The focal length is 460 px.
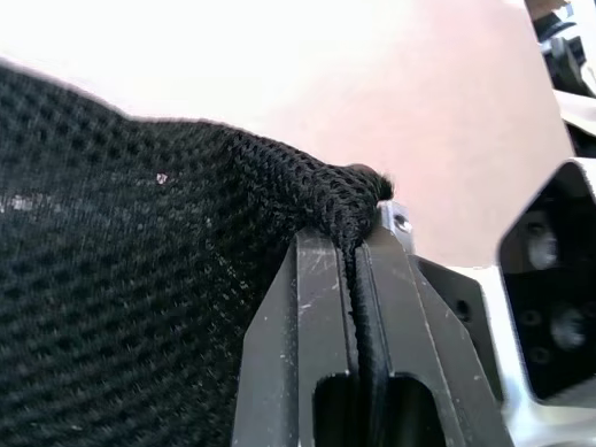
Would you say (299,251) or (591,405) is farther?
(591,405)

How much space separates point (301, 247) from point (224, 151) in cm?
4.4

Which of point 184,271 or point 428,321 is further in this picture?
point 184,271

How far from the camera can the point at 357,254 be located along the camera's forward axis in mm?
73

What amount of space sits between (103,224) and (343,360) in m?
0.057

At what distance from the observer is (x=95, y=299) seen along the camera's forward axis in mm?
85

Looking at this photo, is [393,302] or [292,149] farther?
[292,149]

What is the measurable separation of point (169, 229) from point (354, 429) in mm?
55

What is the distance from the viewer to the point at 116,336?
0.085 metres

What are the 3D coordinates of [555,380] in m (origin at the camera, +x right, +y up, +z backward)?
(0.056, -0.035, -0.099)

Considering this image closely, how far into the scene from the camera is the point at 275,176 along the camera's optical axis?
9.3 cm

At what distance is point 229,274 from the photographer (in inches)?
3.87

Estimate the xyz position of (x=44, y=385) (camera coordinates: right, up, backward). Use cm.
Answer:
(-4.5, -2.9, -8.1)

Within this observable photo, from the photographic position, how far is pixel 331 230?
2.97 inches

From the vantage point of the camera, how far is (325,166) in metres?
0.087

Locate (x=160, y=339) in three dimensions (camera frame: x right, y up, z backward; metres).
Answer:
(-0.026, -0.022, -0.088)

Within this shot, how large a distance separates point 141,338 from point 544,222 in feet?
0.298

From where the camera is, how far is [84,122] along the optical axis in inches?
3.74

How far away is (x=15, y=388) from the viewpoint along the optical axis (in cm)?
8.0

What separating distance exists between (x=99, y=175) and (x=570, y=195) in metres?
0.100
